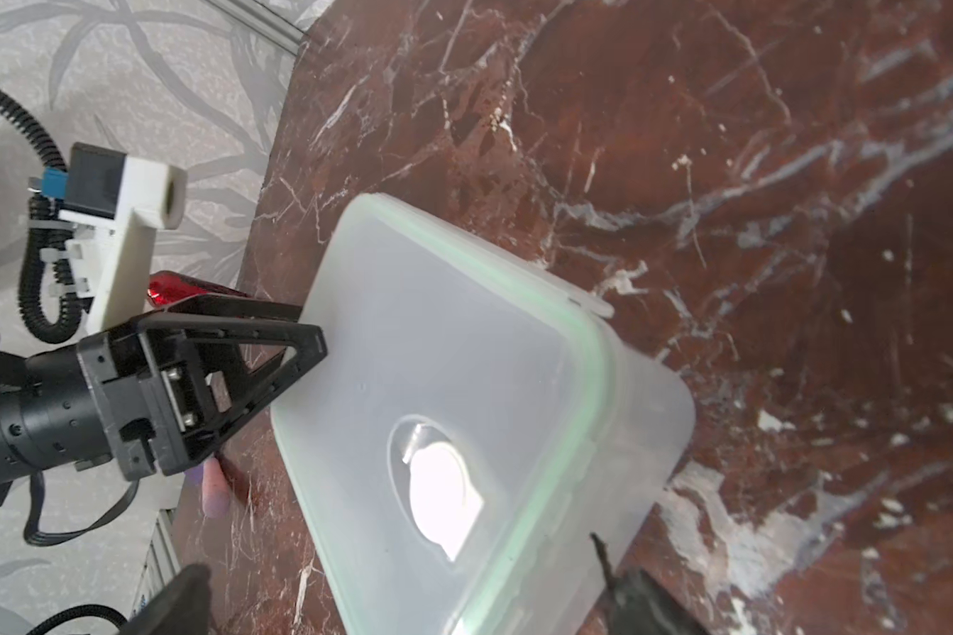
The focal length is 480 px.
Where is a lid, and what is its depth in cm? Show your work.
Pixel: (433, 429)
Opposite edges: (338, 607), (504, 251)
Apparent span = sqrt((504 - 338)^2 + (607 - 251)^2) = 393 px
Physical span: about 14.1 cm
Depth = focal length * physical span / apparent span = 480 * 14.1 / 393 = 17.2 cm
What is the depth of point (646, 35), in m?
0.225
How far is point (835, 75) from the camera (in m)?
0.160
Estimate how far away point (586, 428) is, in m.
0.123
